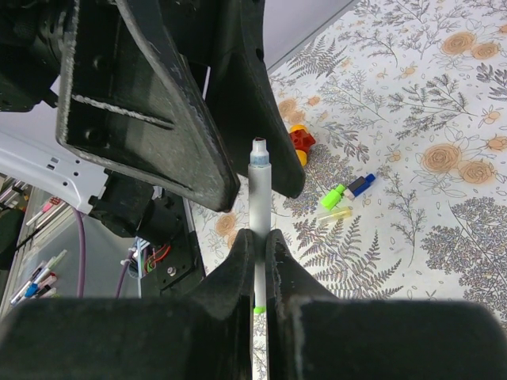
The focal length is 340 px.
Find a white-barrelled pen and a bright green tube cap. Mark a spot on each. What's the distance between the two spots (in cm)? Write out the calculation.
White-barrelled pen: pixel (261, 186), depth ≈ 13.2 cm
Bright green tube cap: pixel (333, 198), depth ≈ 42.3 cm
Offset across the image ≈ 8.7 cm
Depth offset = 42.3 − 13.2 = 29.1 cm
Straight-line distance = √(offset across the image² + depth offset²) = √(8.7² + 29.1²) = 30.4 cm
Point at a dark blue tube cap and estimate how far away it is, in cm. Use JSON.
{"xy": [359, 184], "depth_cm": 41.0}
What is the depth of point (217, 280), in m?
0.09
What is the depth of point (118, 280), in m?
0.60
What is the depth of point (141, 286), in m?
0.55
